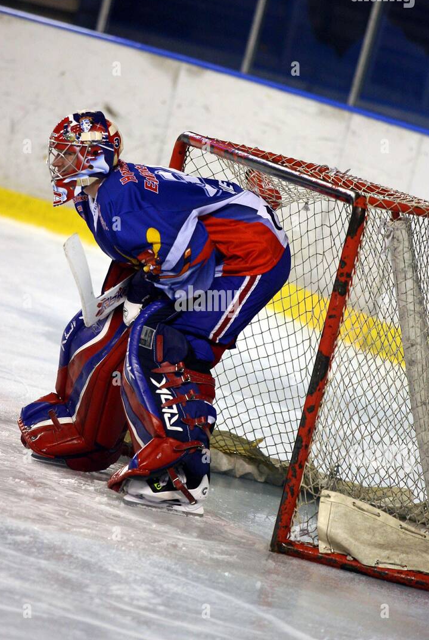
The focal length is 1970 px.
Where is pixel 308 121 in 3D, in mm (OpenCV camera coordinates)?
(705, -1483, 14729)

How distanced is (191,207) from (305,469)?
87 centimetres

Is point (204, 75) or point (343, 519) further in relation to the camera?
point (204, 75)

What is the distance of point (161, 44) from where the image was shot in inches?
656

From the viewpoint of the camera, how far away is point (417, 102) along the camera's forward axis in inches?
667

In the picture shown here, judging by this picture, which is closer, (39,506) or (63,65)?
(39,506)

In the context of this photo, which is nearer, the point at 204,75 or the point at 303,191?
the point at 303,191

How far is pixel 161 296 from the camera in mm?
5730

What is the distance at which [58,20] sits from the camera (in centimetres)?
1571

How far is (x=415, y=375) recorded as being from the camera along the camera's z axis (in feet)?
19.5

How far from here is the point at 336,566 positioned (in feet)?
17.2

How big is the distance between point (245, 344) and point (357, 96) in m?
4.79

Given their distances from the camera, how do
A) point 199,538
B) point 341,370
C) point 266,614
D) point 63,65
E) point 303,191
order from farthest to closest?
point 63,65, point 341,370, point 303,191, point 199,538, point 266,614

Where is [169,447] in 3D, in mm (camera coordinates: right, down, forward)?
(-121, 344, 5307)

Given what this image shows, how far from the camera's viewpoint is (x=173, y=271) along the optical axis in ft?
17.4

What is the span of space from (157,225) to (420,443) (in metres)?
1.19

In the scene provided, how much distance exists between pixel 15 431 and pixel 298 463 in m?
1.21

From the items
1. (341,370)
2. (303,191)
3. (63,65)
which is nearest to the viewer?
(303,191)

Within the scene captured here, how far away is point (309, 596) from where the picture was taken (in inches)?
184

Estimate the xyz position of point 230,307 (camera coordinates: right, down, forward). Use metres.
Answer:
(0.04, -0.03, 5.61)

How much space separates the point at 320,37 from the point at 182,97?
2.74 metres

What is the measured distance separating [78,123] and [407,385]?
1.57 m

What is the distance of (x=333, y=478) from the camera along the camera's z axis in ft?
21.2
